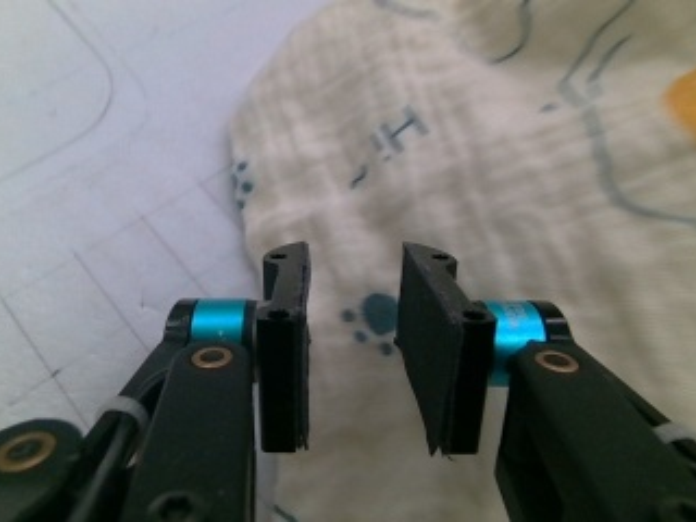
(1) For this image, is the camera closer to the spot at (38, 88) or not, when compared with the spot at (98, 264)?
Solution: no
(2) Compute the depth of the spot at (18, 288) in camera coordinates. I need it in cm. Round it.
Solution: 11
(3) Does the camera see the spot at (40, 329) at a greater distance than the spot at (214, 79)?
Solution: no
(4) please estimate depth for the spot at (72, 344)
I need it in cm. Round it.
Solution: 11
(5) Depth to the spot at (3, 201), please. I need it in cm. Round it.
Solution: 12
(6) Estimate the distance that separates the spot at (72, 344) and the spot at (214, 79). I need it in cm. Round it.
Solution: 10
